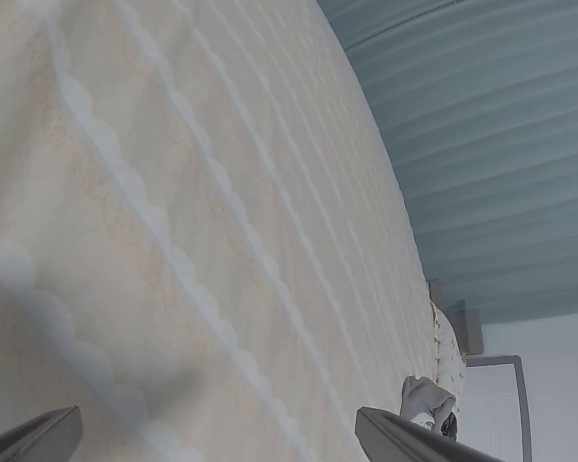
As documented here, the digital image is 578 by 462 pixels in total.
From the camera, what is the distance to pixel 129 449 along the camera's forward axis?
10.3cm

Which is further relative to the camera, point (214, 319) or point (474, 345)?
point (474, 345)

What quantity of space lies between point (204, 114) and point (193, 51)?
2.58 inches

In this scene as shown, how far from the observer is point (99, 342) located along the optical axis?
0.11m

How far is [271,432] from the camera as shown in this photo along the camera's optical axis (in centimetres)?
20.0

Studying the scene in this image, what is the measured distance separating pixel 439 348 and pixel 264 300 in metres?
1.31

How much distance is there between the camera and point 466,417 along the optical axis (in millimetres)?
1204

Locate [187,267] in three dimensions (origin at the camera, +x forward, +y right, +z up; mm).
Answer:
(169, -60, -22)

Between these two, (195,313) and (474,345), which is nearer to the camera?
(195,313)

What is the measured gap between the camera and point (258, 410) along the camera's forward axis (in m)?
0.19

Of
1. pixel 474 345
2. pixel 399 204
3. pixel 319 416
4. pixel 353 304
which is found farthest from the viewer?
pixel 474 345

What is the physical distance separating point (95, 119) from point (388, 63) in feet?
4.77

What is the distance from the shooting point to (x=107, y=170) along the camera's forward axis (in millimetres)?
135

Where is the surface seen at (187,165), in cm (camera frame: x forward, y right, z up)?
(19.0, -6.6, 4.5)

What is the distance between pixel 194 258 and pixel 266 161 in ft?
0.47

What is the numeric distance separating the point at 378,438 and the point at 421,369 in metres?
0.95

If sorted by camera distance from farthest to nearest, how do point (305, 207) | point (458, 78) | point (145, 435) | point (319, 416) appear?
point (458, 78)
point (305, 207)
point (319, 416)
point (145, 435)

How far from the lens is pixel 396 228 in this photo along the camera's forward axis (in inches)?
34.85

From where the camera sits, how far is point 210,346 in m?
0.17

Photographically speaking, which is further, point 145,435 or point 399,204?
point 399,204

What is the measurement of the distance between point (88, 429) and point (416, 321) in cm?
98.8

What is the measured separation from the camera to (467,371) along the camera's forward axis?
4.732ft

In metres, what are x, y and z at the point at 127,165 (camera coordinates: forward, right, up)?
(0.148, -0.088, 0.039)
